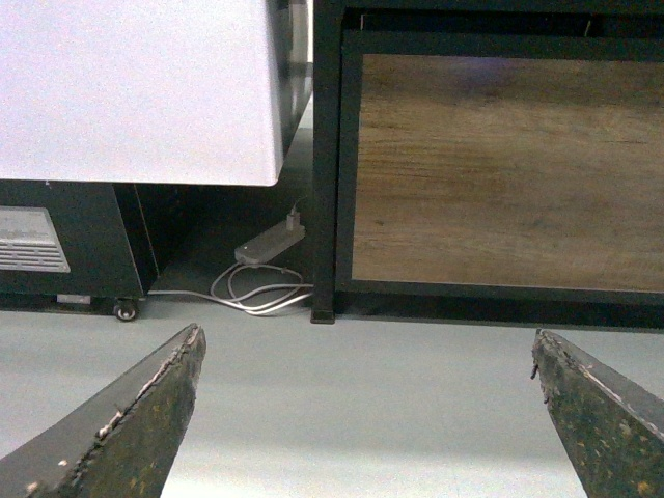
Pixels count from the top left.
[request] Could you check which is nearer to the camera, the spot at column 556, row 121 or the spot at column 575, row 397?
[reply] Depth-wise, of the spot at column 556, row 121 and the spot at column 575, row 397, the nearer is the spot at column 575, row 397.
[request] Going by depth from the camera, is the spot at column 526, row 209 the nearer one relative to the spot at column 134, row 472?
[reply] Nope.
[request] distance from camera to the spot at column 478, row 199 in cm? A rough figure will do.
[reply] The range from the camera to the spot at column 478, row 199 is 71 cm.
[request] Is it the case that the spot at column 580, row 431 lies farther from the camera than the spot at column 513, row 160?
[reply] Nope.
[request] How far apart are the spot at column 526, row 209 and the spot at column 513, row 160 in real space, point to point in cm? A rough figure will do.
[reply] The real-world distance between the spot at column 526, row 209 and the spot at column 513, row 160 is approximately 10 cm.
